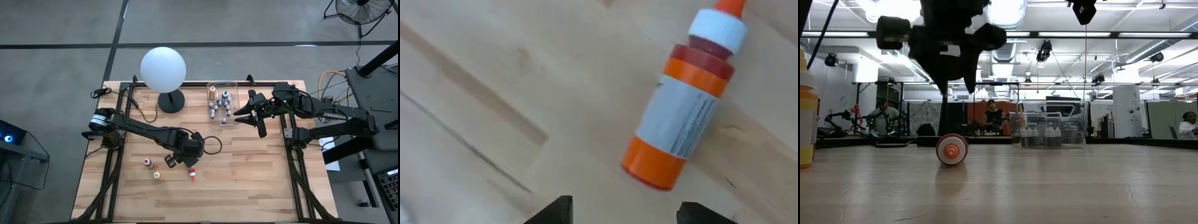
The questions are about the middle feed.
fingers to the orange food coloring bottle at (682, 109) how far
Estimated at 71mm.
